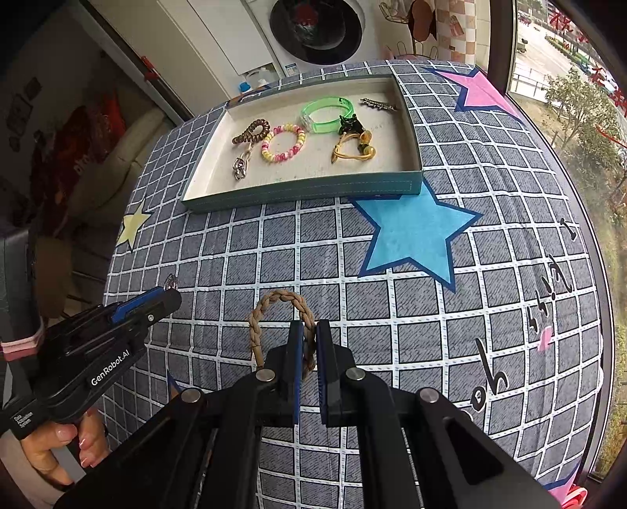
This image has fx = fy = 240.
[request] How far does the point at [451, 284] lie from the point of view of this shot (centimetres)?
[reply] Looks like 18.1cm.
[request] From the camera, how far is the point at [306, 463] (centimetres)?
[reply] 16.5cm.
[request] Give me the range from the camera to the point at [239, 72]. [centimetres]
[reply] That's 105.9cm.
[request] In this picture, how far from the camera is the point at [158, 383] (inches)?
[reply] Close to 9.5in.
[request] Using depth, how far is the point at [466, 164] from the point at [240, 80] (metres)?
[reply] 1.472m or so.
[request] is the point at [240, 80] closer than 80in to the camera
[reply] yes
